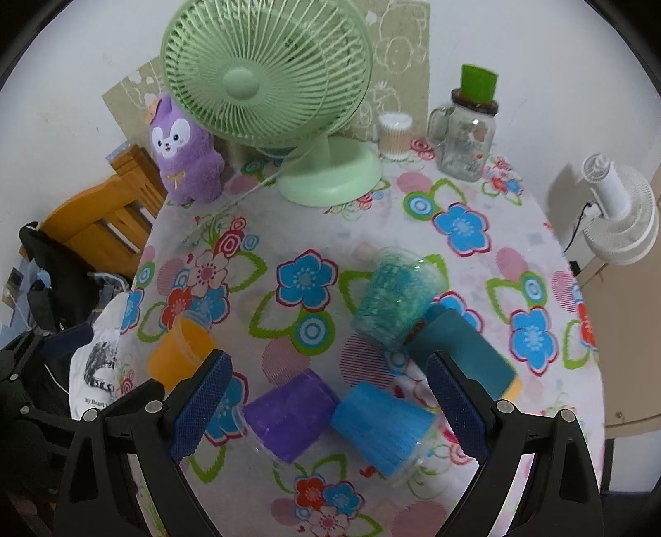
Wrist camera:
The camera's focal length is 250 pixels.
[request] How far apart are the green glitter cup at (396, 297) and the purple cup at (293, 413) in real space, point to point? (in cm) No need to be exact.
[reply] My estimate is 13 centimeters.
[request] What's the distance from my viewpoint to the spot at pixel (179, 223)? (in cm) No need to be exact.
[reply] The depth is 40 centimeters.
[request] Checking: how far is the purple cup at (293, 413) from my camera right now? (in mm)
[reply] About 180 millimeters from the camera.
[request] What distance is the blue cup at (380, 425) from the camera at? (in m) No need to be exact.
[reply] It's about 0.17 meters away.
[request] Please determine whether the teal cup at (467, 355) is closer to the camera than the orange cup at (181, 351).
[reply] yes
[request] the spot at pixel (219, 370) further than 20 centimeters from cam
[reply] no
